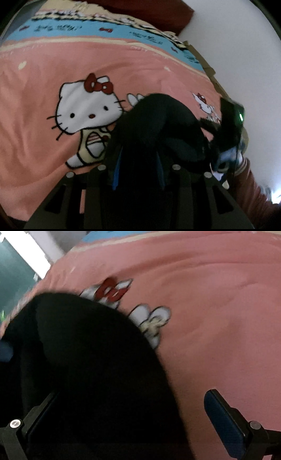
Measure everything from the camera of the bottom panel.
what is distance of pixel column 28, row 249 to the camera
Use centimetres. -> 135.0
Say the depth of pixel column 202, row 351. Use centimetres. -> 16.5
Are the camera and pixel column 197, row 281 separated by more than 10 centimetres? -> yes
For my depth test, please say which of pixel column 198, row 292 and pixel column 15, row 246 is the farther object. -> pixel column 15, row 246
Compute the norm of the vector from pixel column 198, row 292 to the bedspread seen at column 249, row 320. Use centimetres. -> 8.2
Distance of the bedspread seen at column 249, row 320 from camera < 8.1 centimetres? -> no
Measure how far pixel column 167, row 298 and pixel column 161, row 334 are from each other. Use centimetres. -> 6.2
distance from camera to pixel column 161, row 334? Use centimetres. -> 19.4
